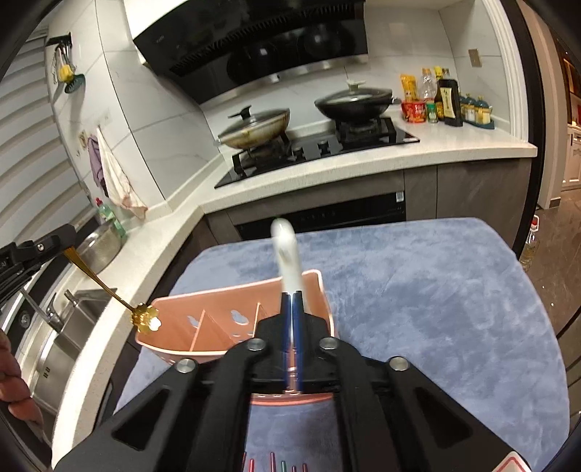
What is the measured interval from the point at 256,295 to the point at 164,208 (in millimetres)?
742

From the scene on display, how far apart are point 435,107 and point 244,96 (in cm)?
95.6

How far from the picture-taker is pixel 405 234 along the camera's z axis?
0.375 meters

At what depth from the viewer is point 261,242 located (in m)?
0.514

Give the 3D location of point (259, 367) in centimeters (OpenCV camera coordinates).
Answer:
(-1.1, 4.3, 7.0)

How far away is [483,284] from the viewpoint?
22.9 cm

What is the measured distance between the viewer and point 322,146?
71.7 centimetres

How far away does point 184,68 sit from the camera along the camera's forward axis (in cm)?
69.4

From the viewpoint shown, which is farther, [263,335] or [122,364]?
[122,364]

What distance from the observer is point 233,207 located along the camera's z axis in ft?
2.406

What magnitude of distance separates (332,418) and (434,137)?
86.0 cm

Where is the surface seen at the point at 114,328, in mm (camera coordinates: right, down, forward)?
(-376, 180, 343)

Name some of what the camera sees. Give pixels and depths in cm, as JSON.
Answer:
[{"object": "pink perforated plastic utensil holder", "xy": [232, 323], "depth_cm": 21.6}, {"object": "white ceramic spoon", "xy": [287, 251], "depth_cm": 13.7}, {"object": "gold flower-bowled metal spoon", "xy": [145, 318], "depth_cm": 18.6}]

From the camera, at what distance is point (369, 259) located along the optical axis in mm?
358

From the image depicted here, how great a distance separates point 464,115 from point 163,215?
143.6 cm

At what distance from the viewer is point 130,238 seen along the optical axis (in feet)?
2.461

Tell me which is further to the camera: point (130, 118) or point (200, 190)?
point (200, 190)

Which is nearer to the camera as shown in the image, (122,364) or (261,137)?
(122,364)
